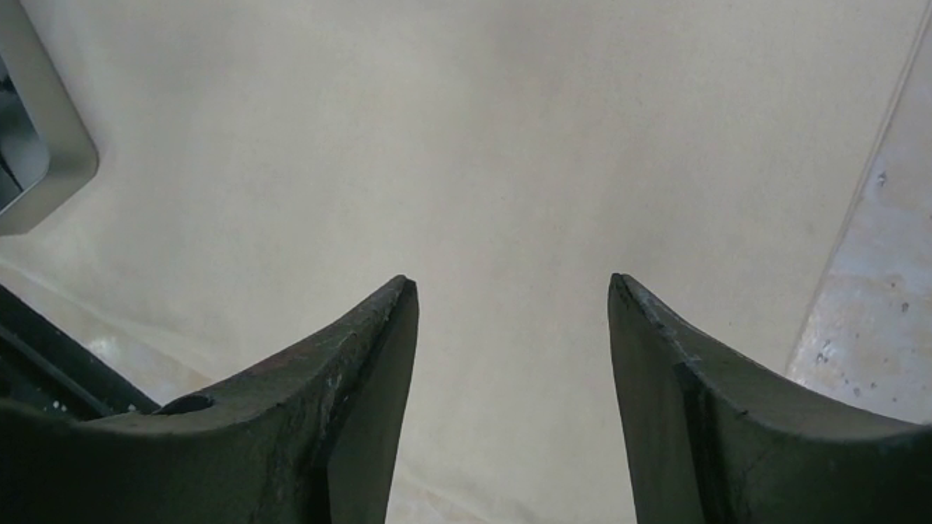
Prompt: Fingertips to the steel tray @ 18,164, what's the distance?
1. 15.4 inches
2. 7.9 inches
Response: 1

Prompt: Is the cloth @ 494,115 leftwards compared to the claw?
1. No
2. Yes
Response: 2

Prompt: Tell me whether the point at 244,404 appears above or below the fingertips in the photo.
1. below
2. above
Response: 1

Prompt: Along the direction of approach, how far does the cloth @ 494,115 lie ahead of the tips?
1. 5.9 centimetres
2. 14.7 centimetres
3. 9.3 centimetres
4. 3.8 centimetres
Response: 2

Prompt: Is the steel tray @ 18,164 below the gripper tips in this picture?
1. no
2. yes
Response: 1

